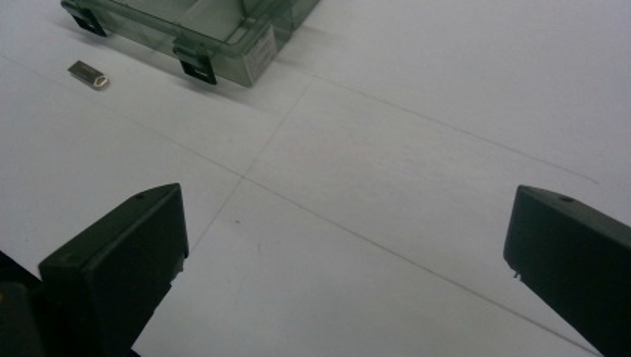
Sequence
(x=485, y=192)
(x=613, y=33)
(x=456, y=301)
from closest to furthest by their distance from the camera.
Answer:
(x=456, y=301) → (x=485, y=192) → (x=613, y=33)

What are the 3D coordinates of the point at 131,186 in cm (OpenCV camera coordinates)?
(-11.7, 0.6, 20.6)

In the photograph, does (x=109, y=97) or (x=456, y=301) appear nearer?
(x=456, y=301)

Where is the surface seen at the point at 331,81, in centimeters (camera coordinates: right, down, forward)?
(1.2, -7.0, 23.3)

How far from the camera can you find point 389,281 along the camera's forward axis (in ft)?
0.561

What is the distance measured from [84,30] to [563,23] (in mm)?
389

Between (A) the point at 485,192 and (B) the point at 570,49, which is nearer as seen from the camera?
(A) the point at 485,192

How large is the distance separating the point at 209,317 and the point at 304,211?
7.6 cm

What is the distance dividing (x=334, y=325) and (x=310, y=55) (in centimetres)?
18.7

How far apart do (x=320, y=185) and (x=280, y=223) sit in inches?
1.33

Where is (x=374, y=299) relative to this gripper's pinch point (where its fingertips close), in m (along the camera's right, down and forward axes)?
(0.022, 0.057, 0.055)

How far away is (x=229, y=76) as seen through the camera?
0.758 ft

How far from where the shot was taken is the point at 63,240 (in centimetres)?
19.3

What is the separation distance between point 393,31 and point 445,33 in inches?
1.55

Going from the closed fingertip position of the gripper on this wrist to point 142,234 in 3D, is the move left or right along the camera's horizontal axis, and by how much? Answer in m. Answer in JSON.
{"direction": "left", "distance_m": 0.046}

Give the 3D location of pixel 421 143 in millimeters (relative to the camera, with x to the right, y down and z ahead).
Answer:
(68, -22, 206)

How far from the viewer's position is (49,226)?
0.649ft

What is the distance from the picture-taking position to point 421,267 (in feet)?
0.568

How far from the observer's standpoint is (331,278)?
17.3 cm

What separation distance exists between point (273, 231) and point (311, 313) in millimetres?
49

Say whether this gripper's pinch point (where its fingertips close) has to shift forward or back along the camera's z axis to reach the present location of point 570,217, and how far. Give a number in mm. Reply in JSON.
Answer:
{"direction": "back", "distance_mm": 41}

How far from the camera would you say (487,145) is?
20.3 centimetres

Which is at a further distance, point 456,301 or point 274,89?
point 274,89

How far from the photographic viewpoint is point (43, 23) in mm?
284

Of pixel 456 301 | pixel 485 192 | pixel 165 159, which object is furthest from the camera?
pixel 165 159

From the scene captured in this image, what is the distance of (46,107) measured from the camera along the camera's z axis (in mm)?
241

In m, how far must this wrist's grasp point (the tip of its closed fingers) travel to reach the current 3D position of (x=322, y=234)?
0.077
